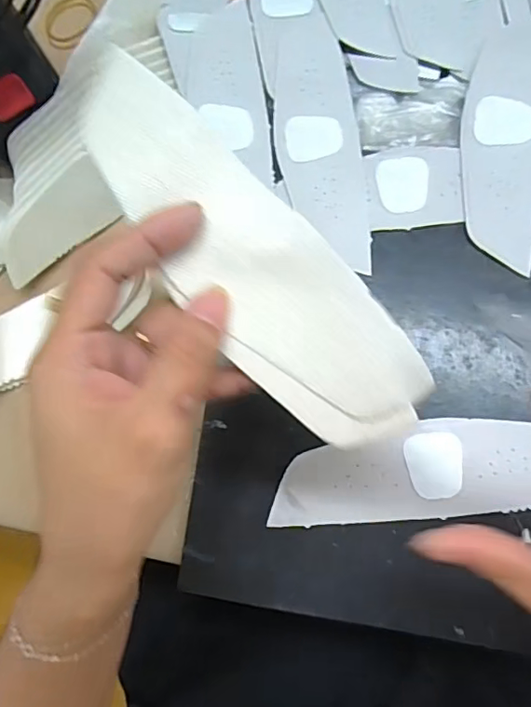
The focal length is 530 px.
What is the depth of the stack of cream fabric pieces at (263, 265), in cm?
20.6
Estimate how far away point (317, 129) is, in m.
0.365
